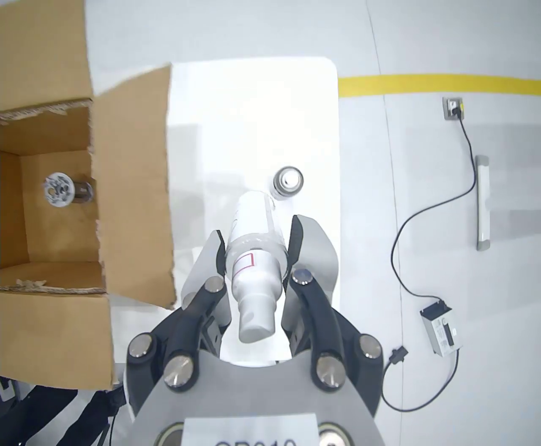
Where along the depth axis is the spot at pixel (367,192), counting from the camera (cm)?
96.3
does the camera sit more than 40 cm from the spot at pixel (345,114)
Yes
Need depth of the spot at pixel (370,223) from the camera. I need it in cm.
96.3
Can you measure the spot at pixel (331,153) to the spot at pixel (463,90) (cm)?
121.9
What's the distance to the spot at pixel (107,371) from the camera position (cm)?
23.1
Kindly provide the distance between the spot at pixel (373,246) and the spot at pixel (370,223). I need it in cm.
10.9
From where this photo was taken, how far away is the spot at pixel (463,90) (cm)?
98.8
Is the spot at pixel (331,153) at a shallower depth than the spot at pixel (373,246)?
Yes
